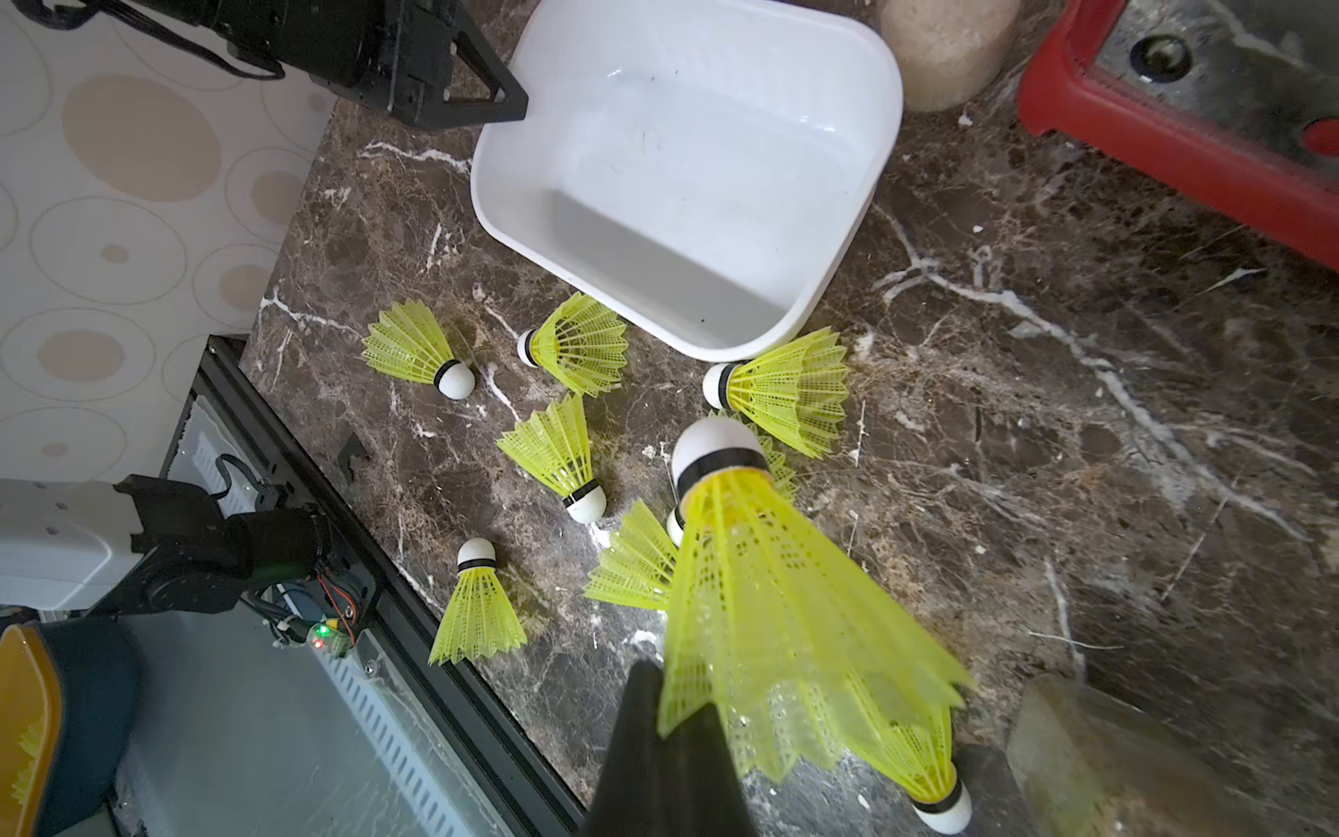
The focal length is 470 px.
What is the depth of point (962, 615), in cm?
24.1
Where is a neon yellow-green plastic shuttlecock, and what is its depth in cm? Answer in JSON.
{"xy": [579, 344], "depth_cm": 32.5}
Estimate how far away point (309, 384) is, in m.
0.484
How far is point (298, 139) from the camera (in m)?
0.542
